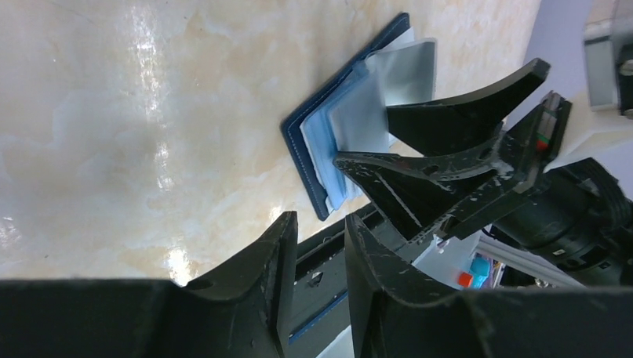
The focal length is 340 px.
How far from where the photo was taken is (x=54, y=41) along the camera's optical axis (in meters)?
0.118

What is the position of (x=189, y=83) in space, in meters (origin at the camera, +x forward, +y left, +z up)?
(0.161, 0.060, 0.045)

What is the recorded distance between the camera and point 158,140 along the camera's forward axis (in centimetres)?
15.8

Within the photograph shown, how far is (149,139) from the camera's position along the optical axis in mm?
155

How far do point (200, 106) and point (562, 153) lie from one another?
180 mm

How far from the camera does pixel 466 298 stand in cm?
3.5

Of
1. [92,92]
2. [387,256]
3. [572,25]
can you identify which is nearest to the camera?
[387,256]

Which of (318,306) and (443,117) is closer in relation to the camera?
(443,117)

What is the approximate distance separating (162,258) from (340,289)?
8.58 inches

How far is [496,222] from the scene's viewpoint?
0.668 feet

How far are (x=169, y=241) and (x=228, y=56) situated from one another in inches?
4.02

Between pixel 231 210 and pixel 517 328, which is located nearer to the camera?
pixel 517 328

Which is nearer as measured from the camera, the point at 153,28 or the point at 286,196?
the point at 153,28

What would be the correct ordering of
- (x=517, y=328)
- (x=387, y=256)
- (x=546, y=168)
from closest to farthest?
1. (x=517, y=328)
2. (x=387, y=256)
3. (x=546, y=168)

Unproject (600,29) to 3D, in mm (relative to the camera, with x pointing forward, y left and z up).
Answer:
(129, -110, 58)

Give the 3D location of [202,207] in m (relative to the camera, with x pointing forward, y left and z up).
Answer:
(0.190, 0.064, -0.016)

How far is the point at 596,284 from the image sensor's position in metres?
0.191

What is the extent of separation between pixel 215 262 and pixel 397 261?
0.489ft

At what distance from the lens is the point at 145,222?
6.56 inches

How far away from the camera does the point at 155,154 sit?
0.159 meters

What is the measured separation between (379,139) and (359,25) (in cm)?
8.7

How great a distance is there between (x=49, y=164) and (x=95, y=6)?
0.203 ft

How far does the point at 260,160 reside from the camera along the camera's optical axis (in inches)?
8.34
